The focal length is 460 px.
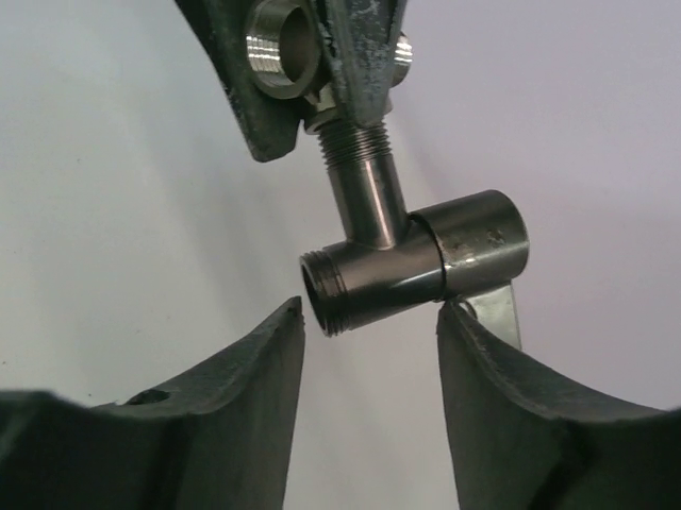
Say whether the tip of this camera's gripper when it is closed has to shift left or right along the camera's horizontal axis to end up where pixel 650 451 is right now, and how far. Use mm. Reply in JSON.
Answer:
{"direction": "right", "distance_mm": 17}

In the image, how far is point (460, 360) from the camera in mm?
105

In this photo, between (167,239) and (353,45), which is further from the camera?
(167,239)

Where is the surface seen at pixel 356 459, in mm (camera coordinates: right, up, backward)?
(15, -178, -398)

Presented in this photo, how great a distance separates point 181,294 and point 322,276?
9.74 inches

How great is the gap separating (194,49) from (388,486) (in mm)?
451

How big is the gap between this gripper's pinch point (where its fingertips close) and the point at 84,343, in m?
0.215

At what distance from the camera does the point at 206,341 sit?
0.343 meters

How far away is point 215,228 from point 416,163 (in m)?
0.413

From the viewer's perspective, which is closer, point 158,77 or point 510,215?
point 510,215

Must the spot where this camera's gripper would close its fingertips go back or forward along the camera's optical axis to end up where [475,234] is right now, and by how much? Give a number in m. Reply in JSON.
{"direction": "back", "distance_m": 0.023}

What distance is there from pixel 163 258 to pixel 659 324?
0.601 m

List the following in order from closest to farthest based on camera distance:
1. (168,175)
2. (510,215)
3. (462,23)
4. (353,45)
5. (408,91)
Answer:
(353,45) → (510,215) → (168,175) → (462,23) → (408,91)

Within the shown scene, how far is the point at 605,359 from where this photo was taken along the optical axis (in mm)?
616

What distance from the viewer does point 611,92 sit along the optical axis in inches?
21.81

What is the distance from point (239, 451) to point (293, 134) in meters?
0.083

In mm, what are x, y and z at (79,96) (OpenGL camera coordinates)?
(-189, 116, -346)

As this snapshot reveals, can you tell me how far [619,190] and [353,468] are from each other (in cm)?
47.6

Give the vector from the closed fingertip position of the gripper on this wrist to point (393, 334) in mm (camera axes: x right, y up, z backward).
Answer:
(48, -70, -354)

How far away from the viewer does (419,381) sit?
0.503 metres

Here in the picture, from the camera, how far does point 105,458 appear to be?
45 millimetres

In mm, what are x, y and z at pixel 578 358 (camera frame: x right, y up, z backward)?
(344, -150, -636)

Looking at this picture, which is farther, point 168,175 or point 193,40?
point 193,40

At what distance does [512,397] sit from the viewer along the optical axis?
72 mm

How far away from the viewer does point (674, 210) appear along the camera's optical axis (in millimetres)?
539

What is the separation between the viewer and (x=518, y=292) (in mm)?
667

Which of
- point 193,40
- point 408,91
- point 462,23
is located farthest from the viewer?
point 408,91
